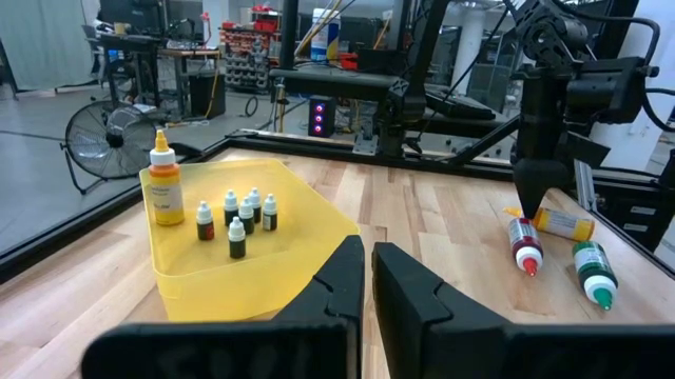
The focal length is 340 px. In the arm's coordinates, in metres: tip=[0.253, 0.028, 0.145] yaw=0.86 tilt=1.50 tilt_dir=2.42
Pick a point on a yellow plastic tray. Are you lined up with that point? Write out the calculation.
Yellow plastic tray: pixel (216, 287)
Spot straight below the gripper: below the picture
Gap right in the picture ≈ -0.109 m
Gap up in the picture ≈ 0.153 m
Picture right, in the arm's axes = (cos(yaw), sin(yaw)) = (cos(0.86), sin(0.86)) = (0.652, 0.758)
Picture up, in the arm's axes = (-sin(yaw), cos(yaw)) = (-0.758, 0.652)
Move = gap right × picture right + gap up × picture up = -0.109 × (0.652, 0.758) + 0.153 × (-0.758, 0.652) = (-0.187, 0.017) m
Target = tip + move = (0.253, 0.028) + (-0.187, 0.017) = (0.066, 0.045) m
Length of the move = √((-0.187)² + 0.017²) = 0.188 m
Lined up (within 0.02 m)? 0.188 ≥ 0.02, so no
